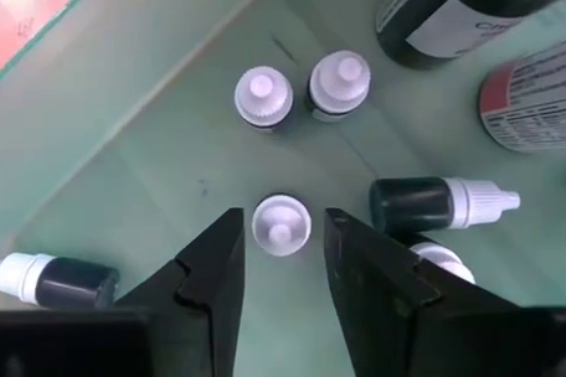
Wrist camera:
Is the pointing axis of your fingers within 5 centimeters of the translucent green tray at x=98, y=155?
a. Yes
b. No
b
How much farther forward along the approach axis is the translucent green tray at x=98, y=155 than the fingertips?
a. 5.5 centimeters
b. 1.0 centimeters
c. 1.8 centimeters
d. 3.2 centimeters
a
